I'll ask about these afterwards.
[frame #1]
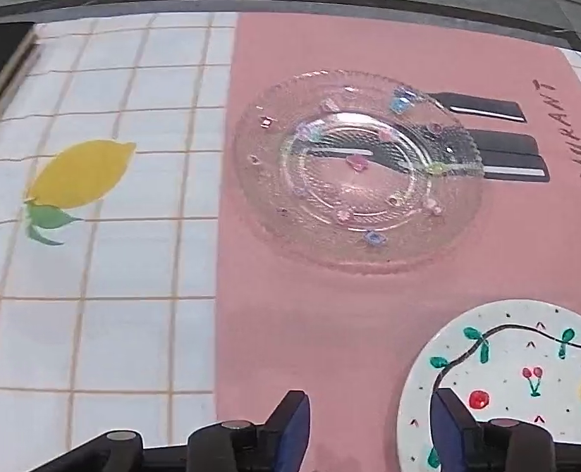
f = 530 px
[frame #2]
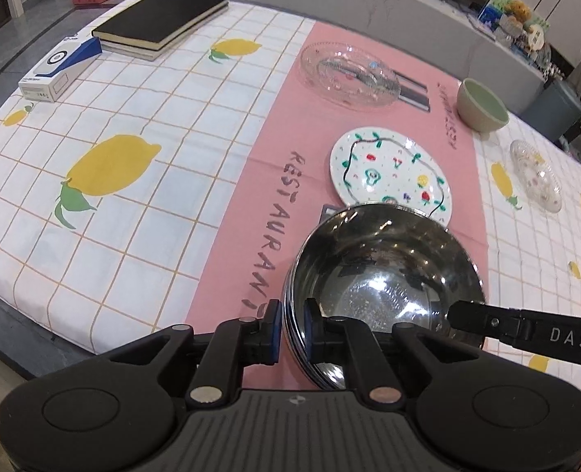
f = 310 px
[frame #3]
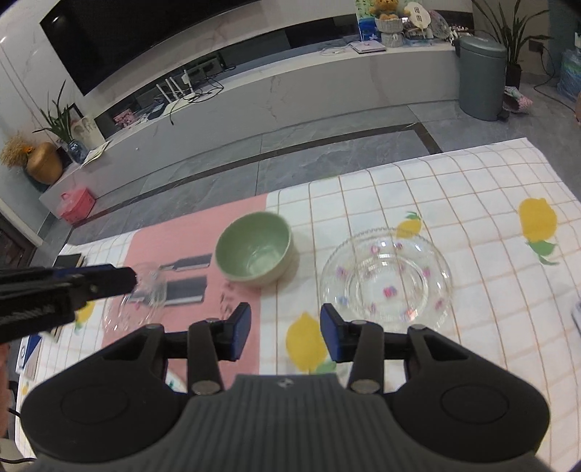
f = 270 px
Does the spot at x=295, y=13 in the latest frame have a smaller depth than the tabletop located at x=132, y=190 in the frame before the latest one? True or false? False.
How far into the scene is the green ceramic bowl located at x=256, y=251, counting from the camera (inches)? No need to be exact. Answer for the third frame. 14 inches.
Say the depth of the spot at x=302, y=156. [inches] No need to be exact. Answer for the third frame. 45 inches.
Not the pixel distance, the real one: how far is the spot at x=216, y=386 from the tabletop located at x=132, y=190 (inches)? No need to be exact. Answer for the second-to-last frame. 10 inches.
